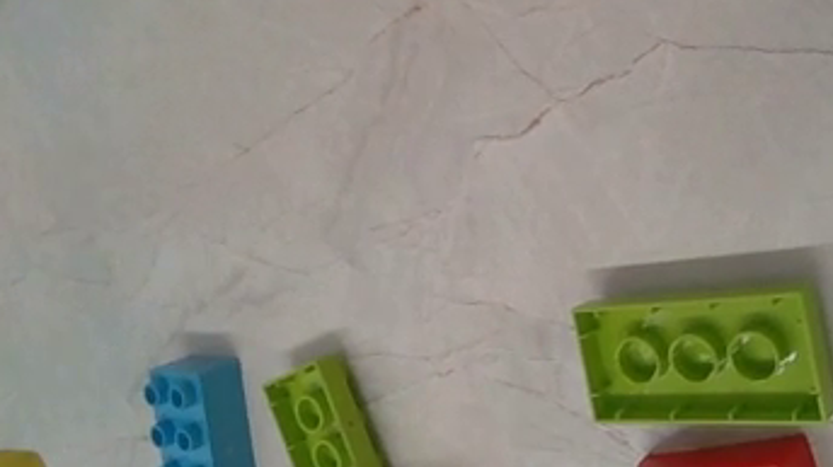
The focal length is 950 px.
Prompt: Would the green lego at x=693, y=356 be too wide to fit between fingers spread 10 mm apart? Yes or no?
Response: Yes

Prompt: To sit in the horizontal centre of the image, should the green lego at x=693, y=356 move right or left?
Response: Left

